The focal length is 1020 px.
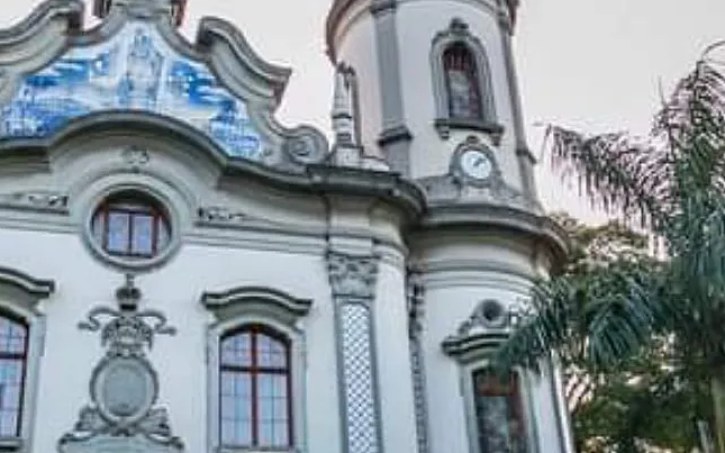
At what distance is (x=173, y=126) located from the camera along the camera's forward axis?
1569cm

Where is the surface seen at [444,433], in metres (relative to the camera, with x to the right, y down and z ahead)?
(1.28, 3.30, 16.31)

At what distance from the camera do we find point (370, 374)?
51.8ft

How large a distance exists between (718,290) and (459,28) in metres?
10.8

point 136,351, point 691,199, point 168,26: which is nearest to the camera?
point 691,199

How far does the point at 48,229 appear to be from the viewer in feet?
49.4

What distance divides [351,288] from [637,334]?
5.74m

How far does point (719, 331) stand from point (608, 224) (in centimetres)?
1345

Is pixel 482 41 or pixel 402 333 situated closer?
pixel 402 333

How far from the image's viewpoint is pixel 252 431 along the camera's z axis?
1489 centimetres

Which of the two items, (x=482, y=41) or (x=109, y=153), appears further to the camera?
(x=482, y=41)

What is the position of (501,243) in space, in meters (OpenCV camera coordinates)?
(2.43, 0.30, 18.15)

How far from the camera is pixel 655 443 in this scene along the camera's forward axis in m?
21.1

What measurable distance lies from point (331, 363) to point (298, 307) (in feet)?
3.29

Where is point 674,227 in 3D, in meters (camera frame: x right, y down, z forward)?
(3.70, 0.02, 12.42)

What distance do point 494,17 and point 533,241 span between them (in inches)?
213

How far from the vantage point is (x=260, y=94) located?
1765 centimetres

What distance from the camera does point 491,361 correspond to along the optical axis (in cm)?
1343

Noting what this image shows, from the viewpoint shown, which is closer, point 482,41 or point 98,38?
point 98,38

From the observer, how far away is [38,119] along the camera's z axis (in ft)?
52.2

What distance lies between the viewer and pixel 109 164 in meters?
15.7

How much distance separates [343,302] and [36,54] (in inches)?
257

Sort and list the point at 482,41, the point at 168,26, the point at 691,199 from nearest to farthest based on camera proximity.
1. the point at 691,199
2. the point at 168,26
3. the point at 482,41
